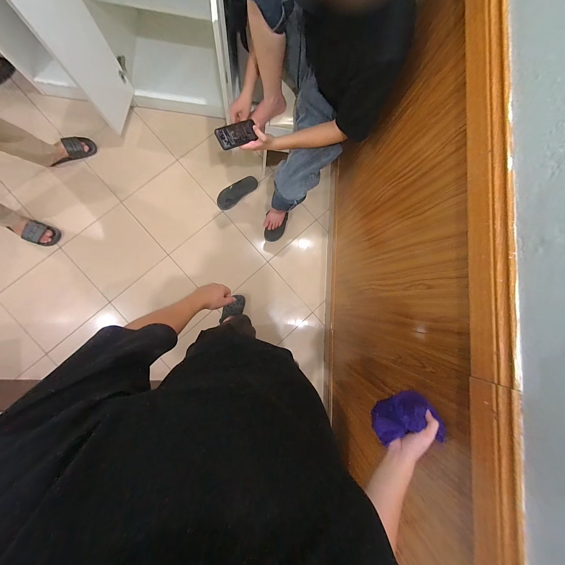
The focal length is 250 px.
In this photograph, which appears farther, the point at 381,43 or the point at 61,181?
the point at 61,181

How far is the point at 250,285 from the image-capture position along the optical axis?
4.535 ft

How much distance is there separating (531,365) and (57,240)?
1798 millimetres

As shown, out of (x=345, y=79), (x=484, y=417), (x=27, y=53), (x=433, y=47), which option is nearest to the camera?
(x=484, y=417)

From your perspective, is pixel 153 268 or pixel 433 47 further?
pixel 153 268

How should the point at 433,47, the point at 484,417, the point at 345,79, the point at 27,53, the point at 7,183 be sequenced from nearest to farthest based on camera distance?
1. the point at 484,417
2. the point at 433,47
3. the point at 345,79
4. the point at 27,53
5. the point at 7,183

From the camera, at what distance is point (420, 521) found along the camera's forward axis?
0.551m

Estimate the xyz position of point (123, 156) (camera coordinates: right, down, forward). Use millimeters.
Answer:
(-856, -681, 1321)

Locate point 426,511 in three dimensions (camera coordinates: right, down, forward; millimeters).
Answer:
(315, 503, 539)

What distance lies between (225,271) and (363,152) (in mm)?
873

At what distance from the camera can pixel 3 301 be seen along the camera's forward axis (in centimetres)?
119.1

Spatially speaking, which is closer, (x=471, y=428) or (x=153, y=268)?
(x=471, y=428)

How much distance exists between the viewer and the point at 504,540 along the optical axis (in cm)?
37.5

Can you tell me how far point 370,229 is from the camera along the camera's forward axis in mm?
908

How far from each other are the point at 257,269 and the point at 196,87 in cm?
98.8

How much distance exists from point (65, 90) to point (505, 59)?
71.91 inches

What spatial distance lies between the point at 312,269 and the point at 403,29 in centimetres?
98.8

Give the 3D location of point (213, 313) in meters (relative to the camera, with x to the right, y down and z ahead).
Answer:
(-0.370, 0.166, 1.319)

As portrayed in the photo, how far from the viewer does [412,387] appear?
0.618 metres

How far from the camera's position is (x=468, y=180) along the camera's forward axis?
48.2 centimetres

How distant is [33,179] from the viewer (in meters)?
1.241

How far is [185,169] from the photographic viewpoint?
4.508ft

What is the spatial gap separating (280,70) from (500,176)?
0.774 meters
